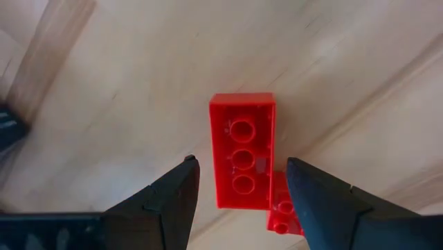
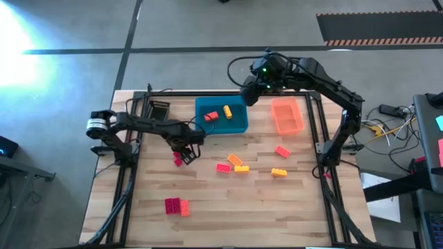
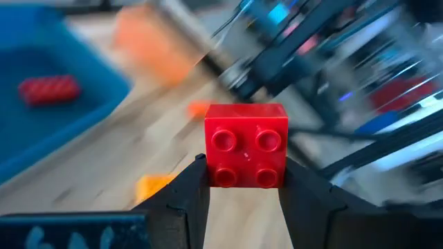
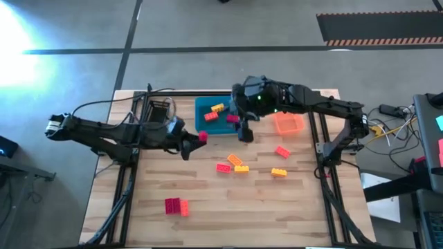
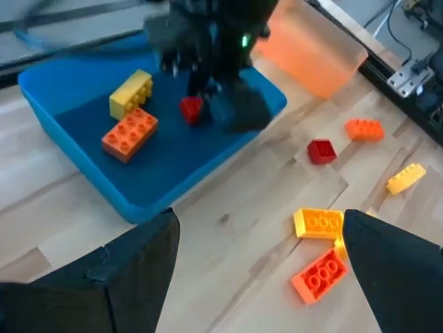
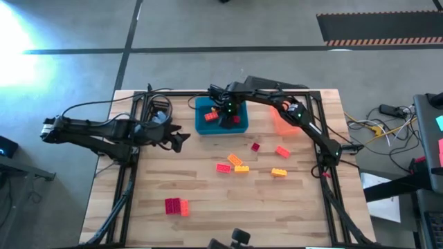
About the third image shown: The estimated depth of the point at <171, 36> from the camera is 59.7 centimetres.
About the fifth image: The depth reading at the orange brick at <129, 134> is 34.4 centimetres.
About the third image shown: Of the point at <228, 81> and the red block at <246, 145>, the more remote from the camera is the point at <228, 81>.
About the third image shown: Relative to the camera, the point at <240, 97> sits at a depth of 67.4 centimetres.
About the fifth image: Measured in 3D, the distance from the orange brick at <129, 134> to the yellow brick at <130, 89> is 6.2 centimetres.
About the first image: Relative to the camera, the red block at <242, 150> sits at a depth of 12.3 centimetres.
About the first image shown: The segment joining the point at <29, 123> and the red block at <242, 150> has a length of 15.3 centimetres.
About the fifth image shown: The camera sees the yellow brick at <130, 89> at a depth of 36.6 centimetres.
